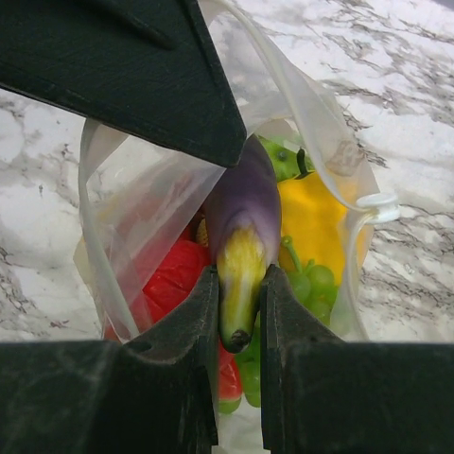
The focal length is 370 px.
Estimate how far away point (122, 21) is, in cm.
8.3
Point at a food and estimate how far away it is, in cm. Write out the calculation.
Location: (241, 207)
Edges: (210, 248), (279, 239)
Size in the image = √((279 − 210)² + (248 − 239)²) = 70 px
Physical size ≈ 2.8 cm
Depth = focal length × physical size / size in the image = 370 × 2.8 / 70 = 14.8 cm
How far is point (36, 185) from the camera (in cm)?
35.8
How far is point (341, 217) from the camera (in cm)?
22.8
